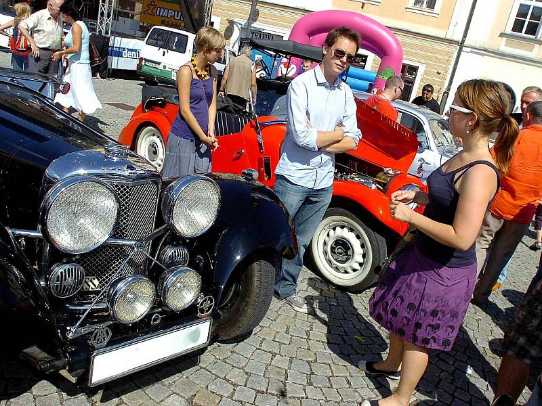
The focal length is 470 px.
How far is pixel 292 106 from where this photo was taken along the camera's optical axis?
283cm

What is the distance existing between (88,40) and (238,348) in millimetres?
5057

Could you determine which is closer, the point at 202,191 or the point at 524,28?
the point at 202,191

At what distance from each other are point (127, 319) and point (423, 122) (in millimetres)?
5525

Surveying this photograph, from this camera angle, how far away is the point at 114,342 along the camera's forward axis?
76.7 inches

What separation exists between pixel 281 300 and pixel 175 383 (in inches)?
49.4

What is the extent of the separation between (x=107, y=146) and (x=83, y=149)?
192 mm

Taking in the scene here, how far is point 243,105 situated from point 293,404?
3.17 meters

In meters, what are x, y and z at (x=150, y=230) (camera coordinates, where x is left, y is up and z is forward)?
(0.60, -0.14, 2.32)

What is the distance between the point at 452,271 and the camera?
223 centimetres

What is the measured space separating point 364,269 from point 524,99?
2.44 meters

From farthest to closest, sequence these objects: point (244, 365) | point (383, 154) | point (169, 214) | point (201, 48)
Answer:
point (383, 154)
point (201, 48)
point (244, 365)
point (169, 214)

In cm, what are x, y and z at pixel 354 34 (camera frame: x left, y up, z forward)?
(-51, 102, 284)

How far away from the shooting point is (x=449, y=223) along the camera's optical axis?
217 centimetres

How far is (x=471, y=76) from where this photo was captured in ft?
61.6

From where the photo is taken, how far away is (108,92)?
35.7 feet

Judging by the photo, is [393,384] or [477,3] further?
[477,3]

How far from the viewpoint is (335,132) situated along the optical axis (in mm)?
2875

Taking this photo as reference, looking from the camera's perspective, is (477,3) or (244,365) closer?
(244,365)

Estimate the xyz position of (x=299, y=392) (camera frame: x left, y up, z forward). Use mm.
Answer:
(-154, -1039, 2555)

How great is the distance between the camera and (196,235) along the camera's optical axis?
2.26 m

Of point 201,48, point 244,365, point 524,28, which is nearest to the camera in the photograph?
point 244,365

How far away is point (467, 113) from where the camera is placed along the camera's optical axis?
211cm
